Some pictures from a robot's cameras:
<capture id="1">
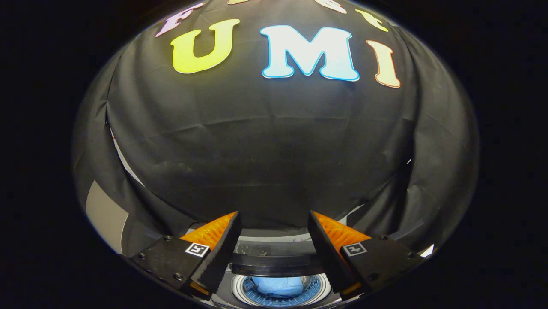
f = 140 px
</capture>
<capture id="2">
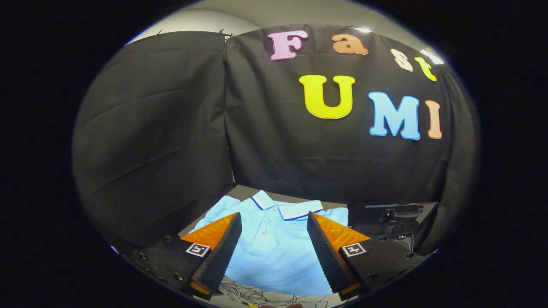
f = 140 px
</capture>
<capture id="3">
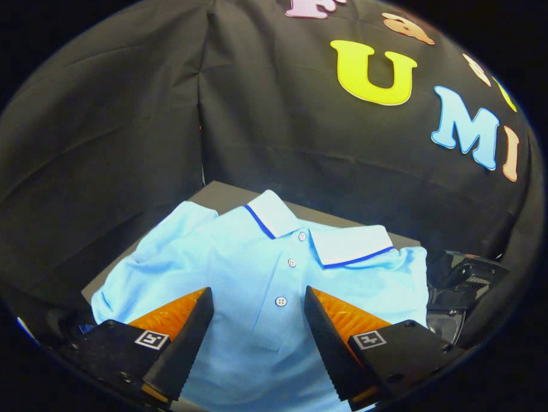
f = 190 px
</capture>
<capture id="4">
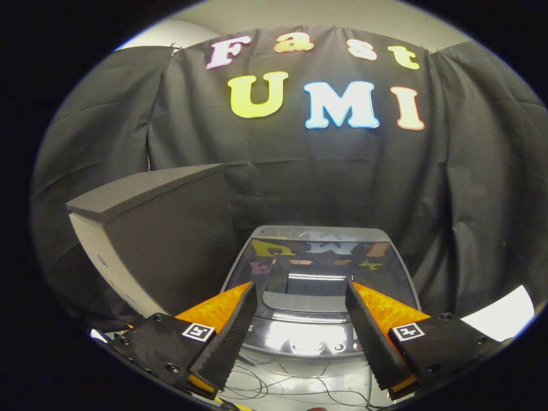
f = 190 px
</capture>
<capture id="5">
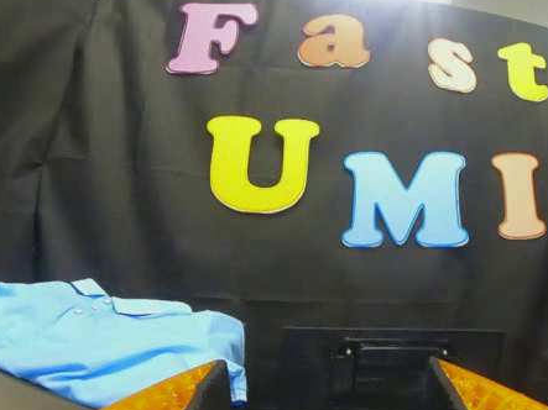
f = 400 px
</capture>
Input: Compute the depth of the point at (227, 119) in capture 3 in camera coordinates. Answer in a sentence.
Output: The point at (227, 119) in capture 3 appears at a camera distance of 0.638 metres.
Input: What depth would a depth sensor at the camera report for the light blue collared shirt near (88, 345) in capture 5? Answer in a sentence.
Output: The picture puts the light blue collared shirt near (88, 345) in capture 5 at a depth of 0.375 metres.
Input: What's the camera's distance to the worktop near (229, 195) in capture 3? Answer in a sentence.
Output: The worktop near (229, 195) in capture 3 lies at roughly 0.319 metres from the camera.
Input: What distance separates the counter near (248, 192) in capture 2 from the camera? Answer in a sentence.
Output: The camera is separated from the counter near (248, 192) in capture 2 by 0.446 metres.
